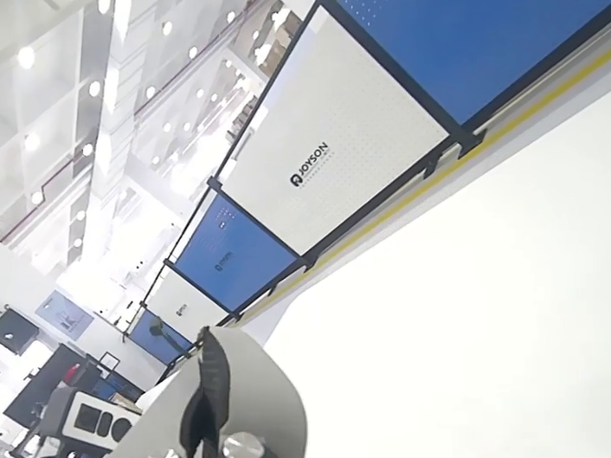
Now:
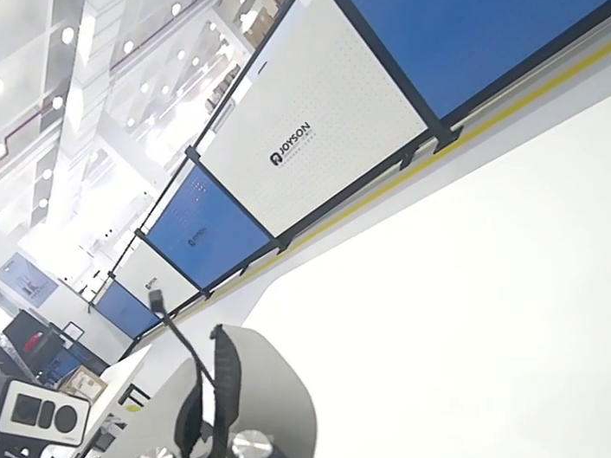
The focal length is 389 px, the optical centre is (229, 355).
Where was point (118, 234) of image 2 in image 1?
[148, 265]
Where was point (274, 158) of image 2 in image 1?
[294, 180]
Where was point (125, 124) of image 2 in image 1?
[151, 162]
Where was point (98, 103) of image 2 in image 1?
[124, 146]
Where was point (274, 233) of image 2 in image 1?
[300, 251]
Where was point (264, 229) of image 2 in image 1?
[289, 248]
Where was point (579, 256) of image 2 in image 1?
[590, 247]
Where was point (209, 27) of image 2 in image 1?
[225, 64]
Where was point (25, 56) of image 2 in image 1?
[57, 112]
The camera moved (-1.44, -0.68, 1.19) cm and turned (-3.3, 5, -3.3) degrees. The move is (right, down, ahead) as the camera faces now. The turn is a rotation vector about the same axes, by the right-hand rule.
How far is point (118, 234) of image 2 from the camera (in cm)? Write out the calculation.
In image 1: (148, 265)
Lens distortion: small
With the camera's turn undone = (148, 265) rotated by (3.3, -5, 3.3) degrees = (116, 233)
Parallax in x = 116 - 118 = -2 px, too small to triangulate
Depth ≈ 538.2 cm
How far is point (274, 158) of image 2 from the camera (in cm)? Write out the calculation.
In image 1: (294, 180)
Lens distortion: small
With the camera's turn undone = (294, 180) rotated by (3.3, -5, 3.3) degrees = (272, 158)
Parallax in x = 272 - 274 = -2 px, too small to triangulate
Depth ≈ 226.6 cm
